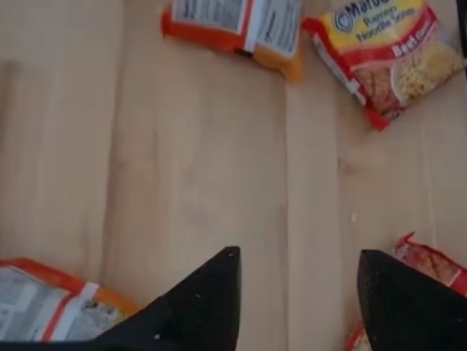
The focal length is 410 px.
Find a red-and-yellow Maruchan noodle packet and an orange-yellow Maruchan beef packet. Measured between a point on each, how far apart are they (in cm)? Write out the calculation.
Red-and-yellow Maruchan noodle packet: pixel (24, 302), depth ~ 23.4 cm
Orange-yellow Maruchan beef packet: pixel (388, 52), depth ~ 35.4 cm
Gap in the image plane ~ 31.1 cm
Depth gap = 35.4 - 23.4 = 12.0 cm
Total distance = sqrt(gap in the image plane**2 + depth gap**2) = sqrt(31.1**2 + 12.0**2) = 33.3 cm
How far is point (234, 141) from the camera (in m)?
0.329
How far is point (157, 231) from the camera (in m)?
0.296
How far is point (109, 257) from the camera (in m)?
0.283
